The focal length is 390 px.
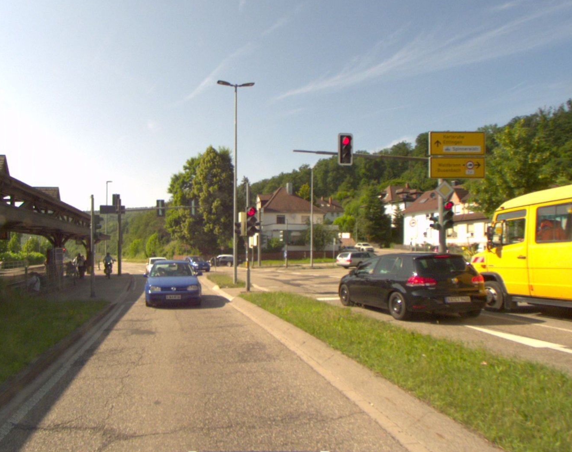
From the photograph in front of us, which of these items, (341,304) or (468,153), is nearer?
(341,304)

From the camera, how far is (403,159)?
18.3 metres

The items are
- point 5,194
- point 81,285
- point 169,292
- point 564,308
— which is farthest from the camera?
point 81,285

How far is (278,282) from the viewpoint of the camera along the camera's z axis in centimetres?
2221

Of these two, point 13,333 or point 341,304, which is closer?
point 13,333

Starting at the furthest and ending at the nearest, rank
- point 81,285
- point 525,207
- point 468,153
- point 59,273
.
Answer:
point 81,285 > point 468,153 > point 59,273 > point 525,207

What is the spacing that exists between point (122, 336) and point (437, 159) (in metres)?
15.1

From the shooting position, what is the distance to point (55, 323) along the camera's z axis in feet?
25.8

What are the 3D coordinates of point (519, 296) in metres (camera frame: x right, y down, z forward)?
(4.80, 1.57, 9.87)

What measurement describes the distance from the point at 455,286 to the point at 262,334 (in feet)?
12.9

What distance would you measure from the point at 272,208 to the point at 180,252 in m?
22.1

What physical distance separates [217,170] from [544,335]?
5105 cm

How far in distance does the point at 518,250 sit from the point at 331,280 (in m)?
13.4

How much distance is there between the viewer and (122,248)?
94.8ft

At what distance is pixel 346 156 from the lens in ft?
57.9

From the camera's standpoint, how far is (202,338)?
7.54 metres

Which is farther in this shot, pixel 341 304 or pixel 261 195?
pixel 261 195

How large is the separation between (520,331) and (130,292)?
13823 millimetres

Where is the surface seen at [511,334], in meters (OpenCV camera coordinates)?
(4.00, 2.07, 8.43)

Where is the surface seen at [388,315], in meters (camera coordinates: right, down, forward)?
(2.36, 2.26, 10.57)

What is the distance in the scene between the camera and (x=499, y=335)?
8.46m

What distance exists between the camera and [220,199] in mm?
54639

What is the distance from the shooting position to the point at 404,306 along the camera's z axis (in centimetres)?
880
